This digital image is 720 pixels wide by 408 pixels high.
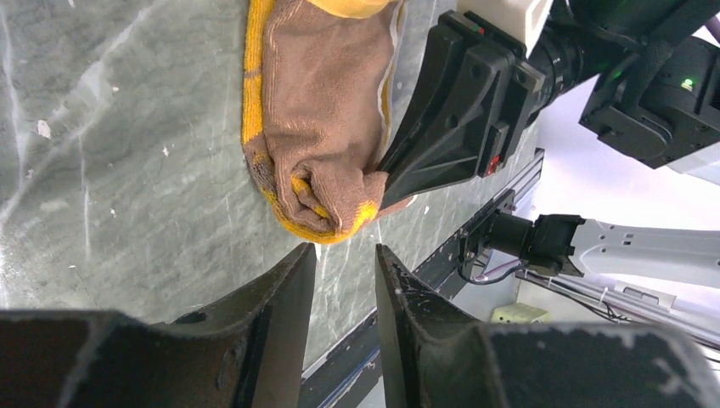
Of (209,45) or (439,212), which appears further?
(439,212)

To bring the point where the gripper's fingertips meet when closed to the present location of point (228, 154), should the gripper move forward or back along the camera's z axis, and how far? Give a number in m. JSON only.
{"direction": "forward", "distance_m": 0.065}

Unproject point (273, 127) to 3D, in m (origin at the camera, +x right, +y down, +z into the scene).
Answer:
(-0.051, -0.047, 0.218)

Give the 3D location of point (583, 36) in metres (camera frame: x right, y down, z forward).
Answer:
(0.150, -0.113, 0.242)

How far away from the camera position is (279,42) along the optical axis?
0.201 m

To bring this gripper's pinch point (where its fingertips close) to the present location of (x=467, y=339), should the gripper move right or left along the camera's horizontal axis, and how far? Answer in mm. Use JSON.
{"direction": "right", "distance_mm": 16}

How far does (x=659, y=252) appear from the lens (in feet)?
1.346

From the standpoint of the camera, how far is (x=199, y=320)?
73mm

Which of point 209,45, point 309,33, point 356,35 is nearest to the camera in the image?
point 209,45

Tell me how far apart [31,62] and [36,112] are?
1.9 cm

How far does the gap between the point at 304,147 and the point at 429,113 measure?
0.085 meters

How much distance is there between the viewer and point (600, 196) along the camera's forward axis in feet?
2.463

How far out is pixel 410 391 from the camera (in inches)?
2.37

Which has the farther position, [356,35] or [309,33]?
[356,35]

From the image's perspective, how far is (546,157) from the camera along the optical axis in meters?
0.793

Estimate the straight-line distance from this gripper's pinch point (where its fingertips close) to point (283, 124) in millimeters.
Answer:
103

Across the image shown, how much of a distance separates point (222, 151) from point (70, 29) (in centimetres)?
8.5

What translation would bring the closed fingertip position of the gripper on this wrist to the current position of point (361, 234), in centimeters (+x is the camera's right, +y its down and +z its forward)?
(0.8, 0.8, 19.2)

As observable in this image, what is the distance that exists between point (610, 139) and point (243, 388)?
299mm

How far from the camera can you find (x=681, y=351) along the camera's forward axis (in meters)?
0.033

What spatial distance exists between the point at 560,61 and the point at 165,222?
10.30 inches

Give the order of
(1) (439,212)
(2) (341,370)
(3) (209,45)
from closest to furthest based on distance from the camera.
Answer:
1. (3) (209,45)
2. (2) (341,370)
3. (1) (439,212)

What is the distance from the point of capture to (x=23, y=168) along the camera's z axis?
0.146 m

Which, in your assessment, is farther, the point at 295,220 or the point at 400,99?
the point at 400,99

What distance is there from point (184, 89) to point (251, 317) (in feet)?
0.505

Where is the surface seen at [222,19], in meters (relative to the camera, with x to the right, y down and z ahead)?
(-0.072, -0.097, 0.190)

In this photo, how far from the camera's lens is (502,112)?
0.233 meters
